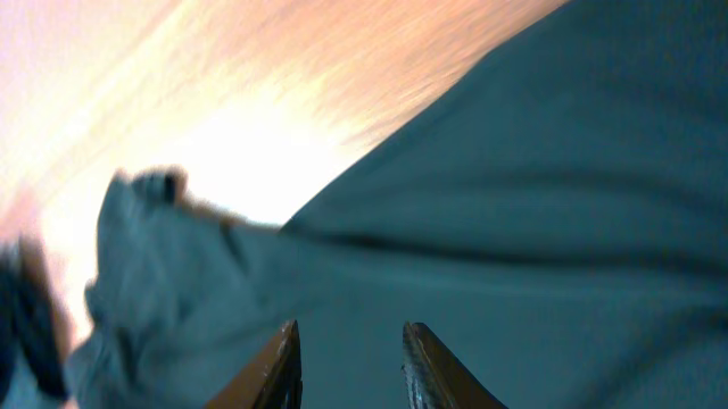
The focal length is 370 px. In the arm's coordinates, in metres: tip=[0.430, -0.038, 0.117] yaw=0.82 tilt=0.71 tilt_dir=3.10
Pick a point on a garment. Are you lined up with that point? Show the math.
Garment: pixel (519, 228)
Spot straight below the gripper: (473, 284)
Error right in the image ≈ 0.024 m
Error up in the image ≈ 0.031 m
Image right, in the arm's axes = (cos(yaw), sin(yaw)) = (cos(0.82), sin(0.82)) = (0.682, 0.731)
Image up, in the arm's axes = (-sin(yaw), cos(yaw)) = (-0.731, 0.682)
Move = error right × image right + error up × image up = 0.024 × (0.682, 0.731) + 0.031 × (-0.731, 0.682) = (-0.006, 0.039) m
New position = tip + move = (0.430, -0.038) + (-0.006, 0.039) = (0.424, 0.001) m
Length of the move = √((-0.006)² + 0.039²) = 0.039 m
Lined up (within 0.02 m)? 0.039 ≥ 0.02, so no
